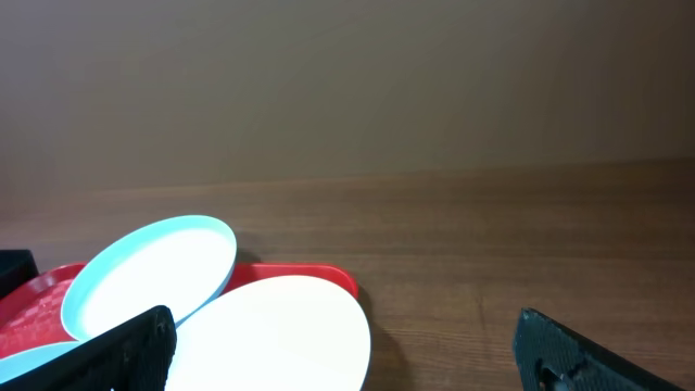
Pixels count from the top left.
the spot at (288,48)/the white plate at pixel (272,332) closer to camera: The white plate at pixel (272,332)
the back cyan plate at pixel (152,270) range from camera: 42 centimeters
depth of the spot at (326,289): 32 centimeters
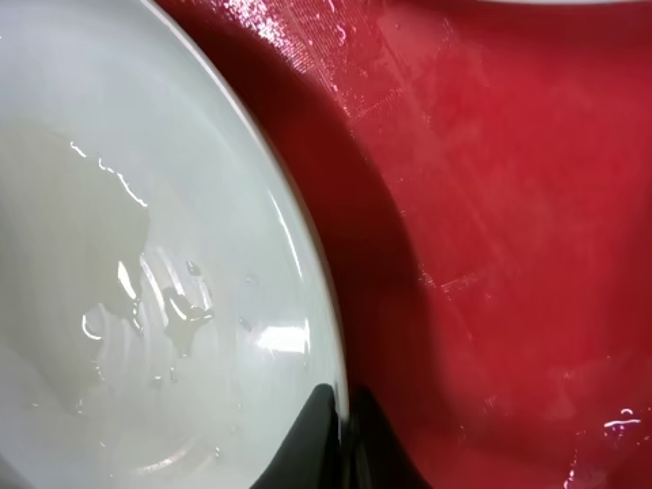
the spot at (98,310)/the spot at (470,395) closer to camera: The spot at (470,395)
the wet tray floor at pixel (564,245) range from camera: 8 centimeters
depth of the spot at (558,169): 8 centimeters
